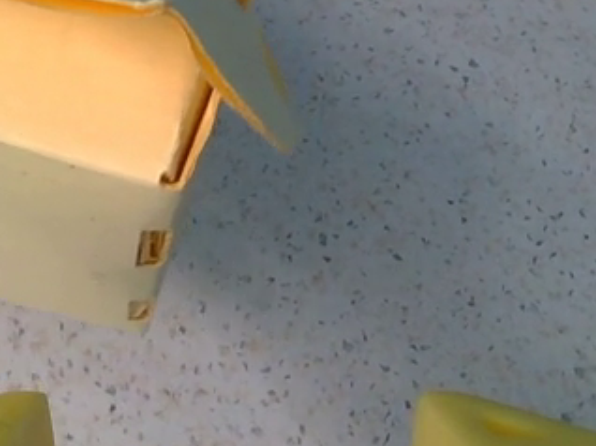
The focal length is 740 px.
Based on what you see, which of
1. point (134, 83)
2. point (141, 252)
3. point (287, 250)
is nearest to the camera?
point (134, 83)

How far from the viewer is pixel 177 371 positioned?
0.255 metres

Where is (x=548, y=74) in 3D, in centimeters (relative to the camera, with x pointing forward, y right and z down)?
(32.1, 10.6, -6.4)

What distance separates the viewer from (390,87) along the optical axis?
30.9 cm

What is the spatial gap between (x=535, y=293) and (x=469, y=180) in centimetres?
4.9

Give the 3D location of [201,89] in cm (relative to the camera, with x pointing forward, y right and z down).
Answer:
(10.4, -1.4, -1.9)

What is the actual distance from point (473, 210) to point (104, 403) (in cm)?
15.5

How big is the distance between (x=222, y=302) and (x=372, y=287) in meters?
0.055

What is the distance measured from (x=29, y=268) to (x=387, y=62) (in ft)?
0.672

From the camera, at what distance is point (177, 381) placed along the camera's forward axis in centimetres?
25.4

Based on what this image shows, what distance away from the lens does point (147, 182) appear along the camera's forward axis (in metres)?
0.109

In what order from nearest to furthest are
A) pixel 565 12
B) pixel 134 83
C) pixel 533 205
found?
pixel 134 83, pixel 533 205, pixel 565 12

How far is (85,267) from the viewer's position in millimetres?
141

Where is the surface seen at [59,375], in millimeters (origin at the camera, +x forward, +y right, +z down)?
(249, -82, 52)

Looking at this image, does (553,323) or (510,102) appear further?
(510,102)

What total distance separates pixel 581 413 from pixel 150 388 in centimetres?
14.9

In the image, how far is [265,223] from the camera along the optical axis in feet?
0.916

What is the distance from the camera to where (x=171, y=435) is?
9.76 inches

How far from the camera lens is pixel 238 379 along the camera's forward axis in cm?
25.7

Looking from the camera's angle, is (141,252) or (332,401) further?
(332,401)

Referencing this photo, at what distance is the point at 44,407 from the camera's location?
0.296 feet

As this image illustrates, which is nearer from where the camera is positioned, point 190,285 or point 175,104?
point 175,104
